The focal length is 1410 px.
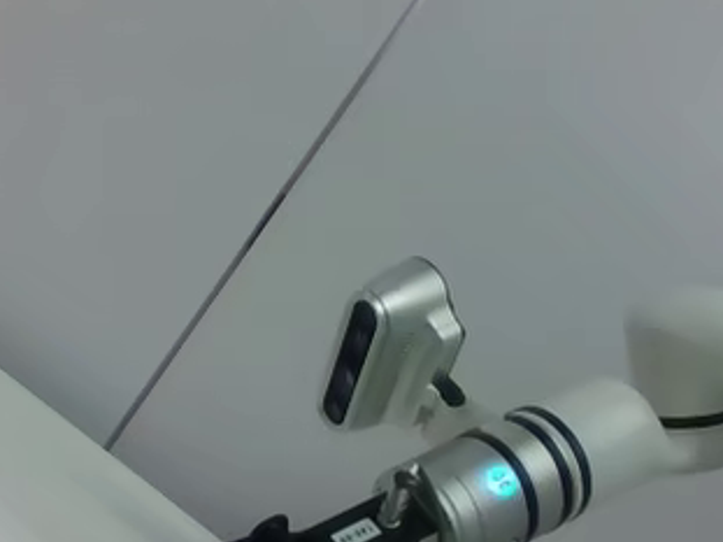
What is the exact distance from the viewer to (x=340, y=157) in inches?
35.96

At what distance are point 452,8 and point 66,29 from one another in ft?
0.83

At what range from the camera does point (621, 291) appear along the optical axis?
88.7 centimetres

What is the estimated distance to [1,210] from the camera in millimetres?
946

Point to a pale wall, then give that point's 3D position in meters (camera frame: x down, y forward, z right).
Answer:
[208, 84], at (-0.121, 0.927, -0.100)

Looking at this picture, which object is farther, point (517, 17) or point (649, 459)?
point (517, 17)

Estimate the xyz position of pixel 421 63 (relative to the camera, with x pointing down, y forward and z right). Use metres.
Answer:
(-0.129, 0.906, 0.037)

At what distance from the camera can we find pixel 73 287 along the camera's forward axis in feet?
3.08

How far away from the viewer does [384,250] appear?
2.983 ft

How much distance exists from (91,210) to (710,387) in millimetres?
438

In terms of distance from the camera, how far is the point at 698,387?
68.3cm

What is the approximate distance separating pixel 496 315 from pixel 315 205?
0.14m

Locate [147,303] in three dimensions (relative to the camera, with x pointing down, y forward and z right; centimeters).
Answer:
(2.1, 93.1, -14.1)

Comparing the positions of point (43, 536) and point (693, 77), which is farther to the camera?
point (693, 77)

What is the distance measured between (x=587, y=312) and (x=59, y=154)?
35.9 cm

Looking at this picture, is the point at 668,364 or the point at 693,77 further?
the point at 693,77

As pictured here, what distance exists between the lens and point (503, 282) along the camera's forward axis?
89.8cm

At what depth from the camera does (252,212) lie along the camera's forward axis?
0.92 meters
